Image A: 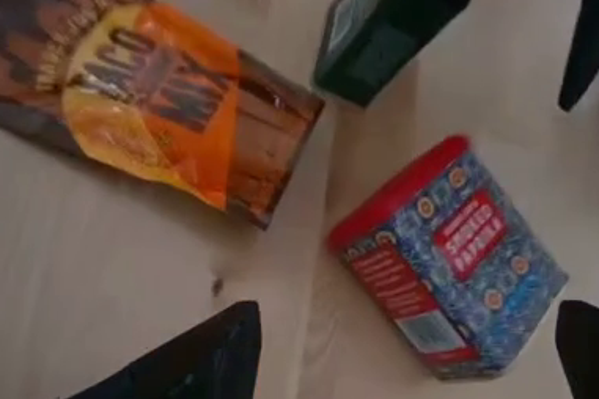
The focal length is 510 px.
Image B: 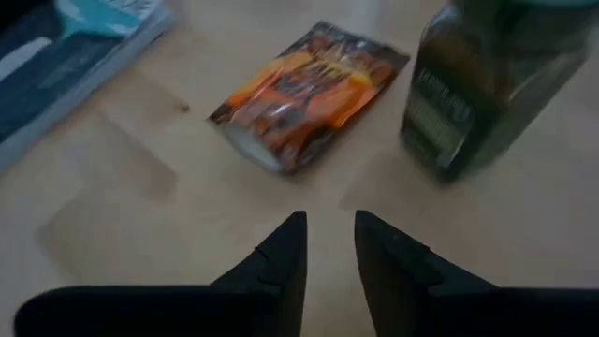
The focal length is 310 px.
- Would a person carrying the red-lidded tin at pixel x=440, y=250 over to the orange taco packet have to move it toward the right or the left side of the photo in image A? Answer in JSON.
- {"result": "left"}
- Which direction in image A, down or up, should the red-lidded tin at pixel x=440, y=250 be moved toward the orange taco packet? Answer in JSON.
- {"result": "up"}
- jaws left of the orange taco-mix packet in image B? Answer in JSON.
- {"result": false}
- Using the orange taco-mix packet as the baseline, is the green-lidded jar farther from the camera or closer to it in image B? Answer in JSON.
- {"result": "closer"}
